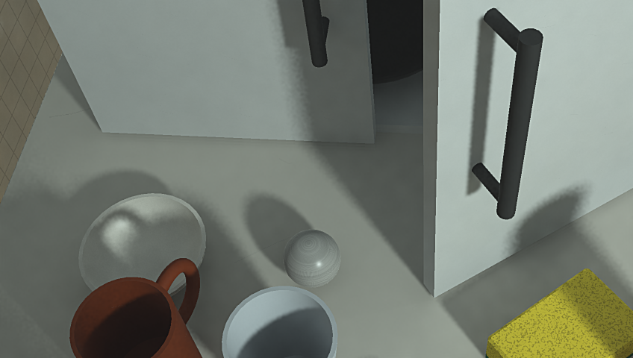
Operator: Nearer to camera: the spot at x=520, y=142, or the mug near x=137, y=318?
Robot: Measured from the camera, the closer of the spot at x=520, y=142 and the mug near x=137, y=318 is the spot at x=520, y=142.
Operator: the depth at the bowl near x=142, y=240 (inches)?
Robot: The photo places the bowl near x=142, y=240 at a depth of 26.2 in.
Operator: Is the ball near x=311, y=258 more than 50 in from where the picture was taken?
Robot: no
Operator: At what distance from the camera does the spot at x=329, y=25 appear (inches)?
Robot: The depth of the spot at x=329, y=25 is 23.4 in.
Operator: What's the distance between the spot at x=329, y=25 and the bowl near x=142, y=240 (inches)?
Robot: The estimated distance from the bowl near x=142, y=240 to the spot at x=329, y=25 is 8.9 in.
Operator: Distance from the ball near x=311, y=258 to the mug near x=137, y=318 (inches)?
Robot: A string stretched from the mug near x=137, y=318 to the ball near x=311, y=258 would measure 5.1 in.
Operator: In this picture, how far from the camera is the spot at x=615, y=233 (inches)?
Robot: Relative to the camera, the spot at x=615, y=233 sits at a depth of 24.8 in.
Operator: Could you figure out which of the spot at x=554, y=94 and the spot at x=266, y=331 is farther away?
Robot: Between the spot at x=266, y=331 and the spot at x=554, y=94, the one that lies farther from the camera is the spot at x=266, y=331.
